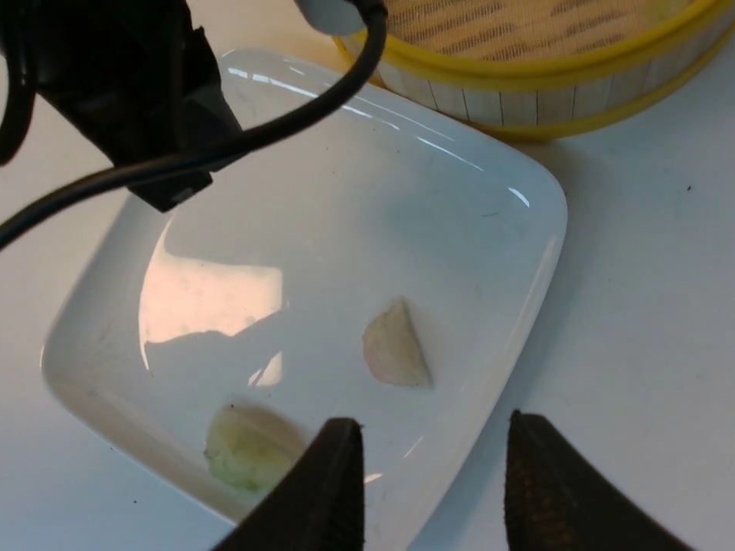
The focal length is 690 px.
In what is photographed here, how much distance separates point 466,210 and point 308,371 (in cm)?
12.5

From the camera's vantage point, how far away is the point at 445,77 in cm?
33.6

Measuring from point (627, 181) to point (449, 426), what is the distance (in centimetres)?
16.2

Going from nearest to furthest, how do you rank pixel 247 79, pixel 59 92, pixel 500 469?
pixel 59 92 → pixel 500 469 → pixel 247 79

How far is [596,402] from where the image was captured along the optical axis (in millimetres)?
347

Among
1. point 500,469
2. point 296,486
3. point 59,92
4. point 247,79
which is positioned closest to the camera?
point 296,486

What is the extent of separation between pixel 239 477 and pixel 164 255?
0.138 metres

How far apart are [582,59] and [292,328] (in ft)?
0.673

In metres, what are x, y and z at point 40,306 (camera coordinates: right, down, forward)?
(-0.199, 0.019, 0.439)

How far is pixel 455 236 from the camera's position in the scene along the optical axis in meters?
0.379

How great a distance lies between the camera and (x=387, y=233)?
38.9 cm

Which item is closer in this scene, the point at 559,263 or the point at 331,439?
the point at 331,439

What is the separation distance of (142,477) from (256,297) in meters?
0.121

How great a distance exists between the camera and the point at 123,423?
407mm

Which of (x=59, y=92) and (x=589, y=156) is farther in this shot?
(x=589, y=156)

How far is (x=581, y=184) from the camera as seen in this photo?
14.68 inches

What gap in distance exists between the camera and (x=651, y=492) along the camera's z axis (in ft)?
1.090

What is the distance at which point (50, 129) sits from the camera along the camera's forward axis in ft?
1.520

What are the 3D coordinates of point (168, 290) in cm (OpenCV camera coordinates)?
(-11.6, 0.9, 41.6)

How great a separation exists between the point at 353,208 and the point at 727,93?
211mm

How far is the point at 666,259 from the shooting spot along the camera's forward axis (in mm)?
354

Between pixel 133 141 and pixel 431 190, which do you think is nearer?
pixel 133 141

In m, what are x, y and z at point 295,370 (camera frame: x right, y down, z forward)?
(-0.040, 0.053, 0.387)
